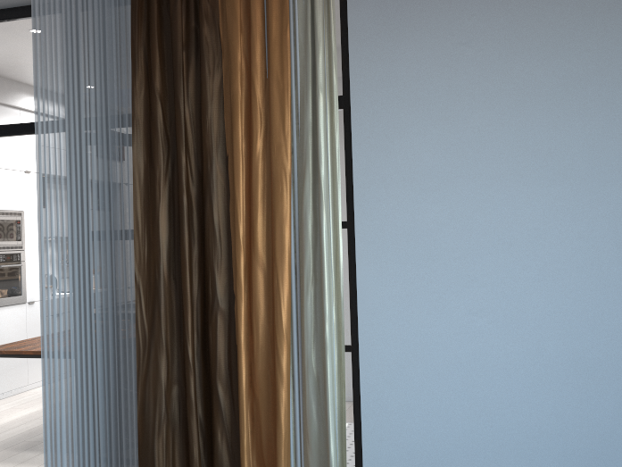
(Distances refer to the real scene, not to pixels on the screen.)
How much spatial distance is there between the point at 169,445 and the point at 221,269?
0.72 metres

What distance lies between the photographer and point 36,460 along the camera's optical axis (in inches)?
224

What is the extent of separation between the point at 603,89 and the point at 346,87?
989 millimetres

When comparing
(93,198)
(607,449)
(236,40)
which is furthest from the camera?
(93,198)

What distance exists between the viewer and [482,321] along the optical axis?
296 cm

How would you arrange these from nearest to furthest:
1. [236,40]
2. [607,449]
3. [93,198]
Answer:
[607,449], [236,40], [93,198]

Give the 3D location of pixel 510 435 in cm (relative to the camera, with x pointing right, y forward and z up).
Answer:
(73, 294, -74)

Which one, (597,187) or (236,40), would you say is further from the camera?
(236,40)

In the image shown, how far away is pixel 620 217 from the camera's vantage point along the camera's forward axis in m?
2.85

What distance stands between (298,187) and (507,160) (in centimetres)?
78

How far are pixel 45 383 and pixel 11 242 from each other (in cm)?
530

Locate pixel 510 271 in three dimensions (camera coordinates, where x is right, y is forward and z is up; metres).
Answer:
(0.72, 2.94, -0.14)

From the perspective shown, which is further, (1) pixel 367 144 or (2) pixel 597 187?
(1) pixel 367 144

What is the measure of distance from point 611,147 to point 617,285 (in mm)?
484

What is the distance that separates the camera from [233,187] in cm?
311

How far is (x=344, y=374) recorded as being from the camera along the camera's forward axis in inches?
118

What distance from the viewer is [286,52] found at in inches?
120

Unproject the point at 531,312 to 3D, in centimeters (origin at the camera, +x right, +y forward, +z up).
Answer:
(80, 292, -29)

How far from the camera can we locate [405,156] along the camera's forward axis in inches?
119

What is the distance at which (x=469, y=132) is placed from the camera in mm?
2971

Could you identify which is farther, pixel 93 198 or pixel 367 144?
pixel 93 198

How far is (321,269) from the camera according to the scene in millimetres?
2976

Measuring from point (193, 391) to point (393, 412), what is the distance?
772 mm
